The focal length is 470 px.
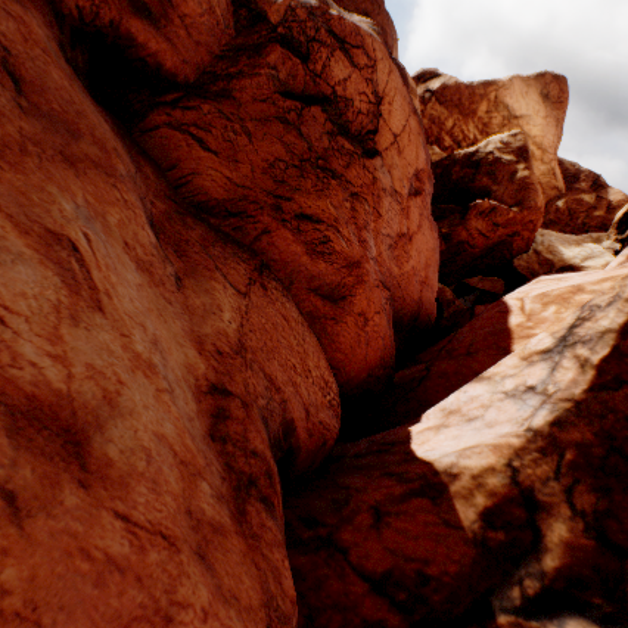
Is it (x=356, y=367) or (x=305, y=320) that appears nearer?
(x=305, y=320)

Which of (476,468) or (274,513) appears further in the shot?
(476,468)

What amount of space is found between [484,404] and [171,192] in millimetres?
8701

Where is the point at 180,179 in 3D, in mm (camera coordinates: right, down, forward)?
(-3300, -3416, 12018)

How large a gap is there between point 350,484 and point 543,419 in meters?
3.83

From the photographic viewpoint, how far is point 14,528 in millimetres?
3647

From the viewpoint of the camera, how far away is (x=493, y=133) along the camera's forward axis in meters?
48.5

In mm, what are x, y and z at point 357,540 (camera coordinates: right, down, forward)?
(751, 3706, 7908)

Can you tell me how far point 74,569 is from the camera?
12.6 feet

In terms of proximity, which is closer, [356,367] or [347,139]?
[356,367]

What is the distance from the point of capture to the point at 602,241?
38886 mm

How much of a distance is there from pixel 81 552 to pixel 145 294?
3.69 m

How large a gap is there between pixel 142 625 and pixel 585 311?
30.9 ft

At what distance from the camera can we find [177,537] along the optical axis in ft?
15.7

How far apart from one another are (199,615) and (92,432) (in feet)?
6.42

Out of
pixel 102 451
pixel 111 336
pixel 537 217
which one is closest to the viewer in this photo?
pixel 102 451

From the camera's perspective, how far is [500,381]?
10118 mm

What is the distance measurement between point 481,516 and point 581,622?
1987 millimetres

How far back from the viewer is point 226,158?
1296 centimetres

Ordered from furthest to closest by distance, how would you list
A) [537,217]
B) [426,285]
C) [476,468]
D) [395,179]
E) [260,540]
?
1. [537,217]
2. [426,285]
3. [395,179]
4. [476,468]
5. [260,540]

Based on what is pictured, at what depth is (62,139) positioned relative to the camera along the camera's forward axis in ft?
24.3

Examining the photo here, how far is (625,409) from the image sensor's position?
27.2 ft

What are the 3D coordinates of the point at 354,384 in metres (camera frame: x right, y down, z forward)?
(1.22, 1.99, 13.66)
